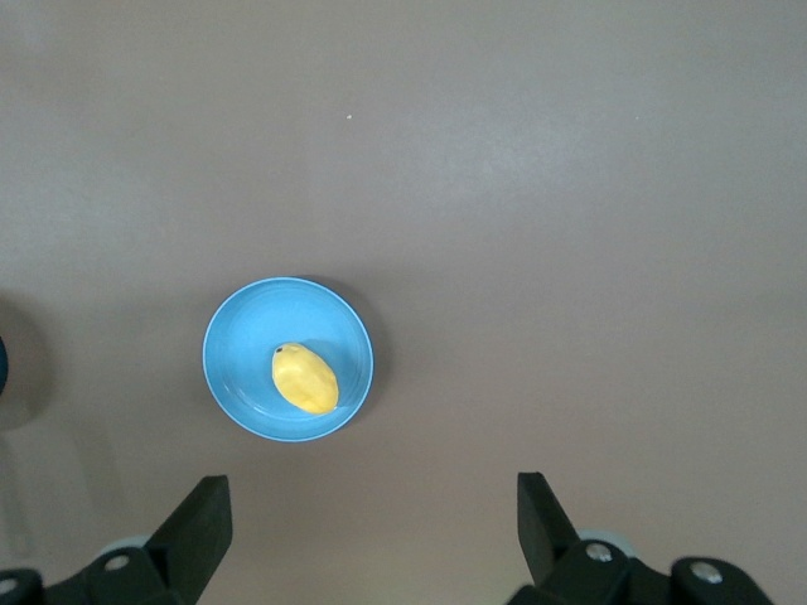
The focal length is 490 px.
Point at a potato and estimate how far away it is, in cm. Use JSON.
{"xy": [305, 380], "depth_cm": 53.0}
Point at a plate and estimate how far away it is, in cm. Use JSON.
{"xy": [241, 338], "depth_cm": 57.6}
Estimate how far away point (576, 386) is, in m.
0.583
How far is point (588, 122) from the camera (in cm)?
52.6
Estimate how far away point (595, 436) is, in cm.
59.4
